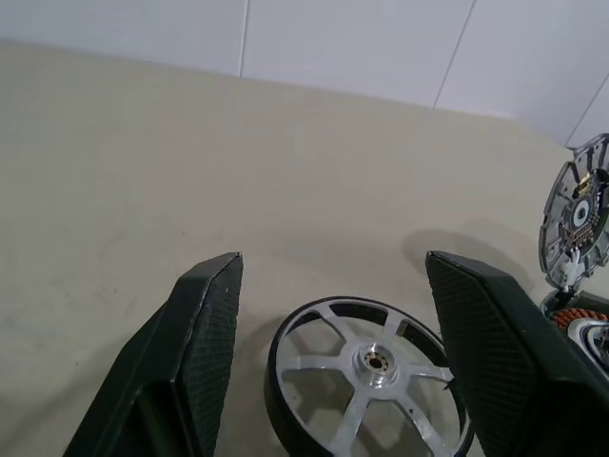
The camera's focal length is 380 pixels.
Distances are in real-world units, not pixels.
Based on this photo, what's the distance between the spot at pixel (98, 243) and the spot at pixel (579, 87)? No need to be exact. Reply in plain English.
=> The distance from the spot at pixel (98, 243) to the spot at pixel (579, 87) is 101 cm.
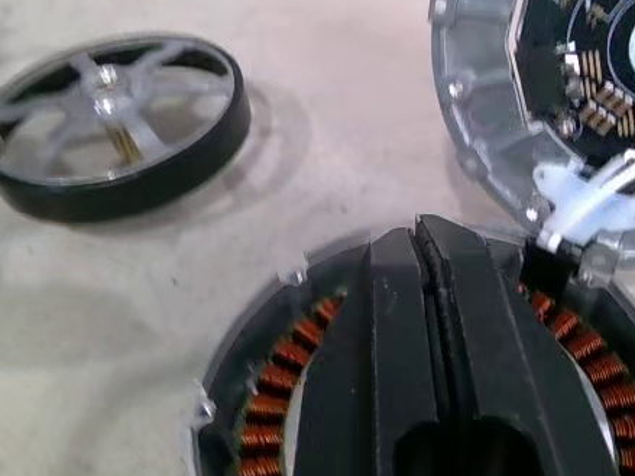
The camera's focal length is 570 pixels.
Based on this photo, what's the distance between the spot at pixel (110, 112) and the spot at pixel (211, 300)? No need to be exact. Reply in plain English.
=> The distance from the spot at pixel (110, 112) to the spot at pixel (211, 300) is 7 cm.
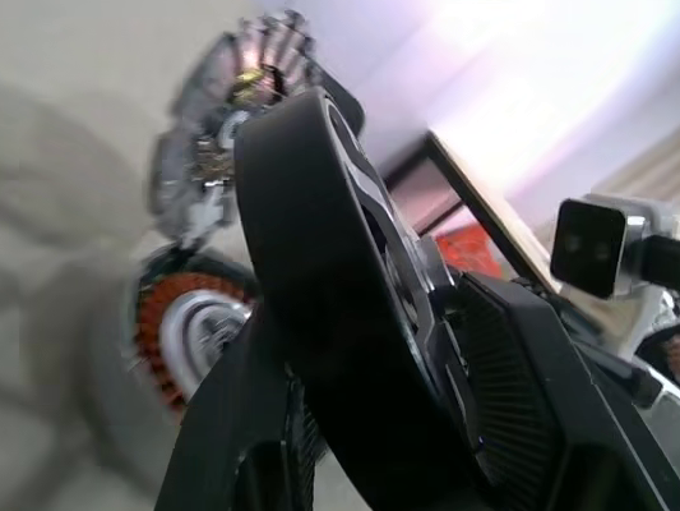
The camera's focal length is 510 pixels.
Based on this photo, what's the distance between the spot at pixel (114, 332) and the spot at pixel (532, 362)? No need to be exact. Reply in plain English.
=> The distance from the spot at pixel (114, 332) to the spot at pixel (532, 362) is 15 cm.
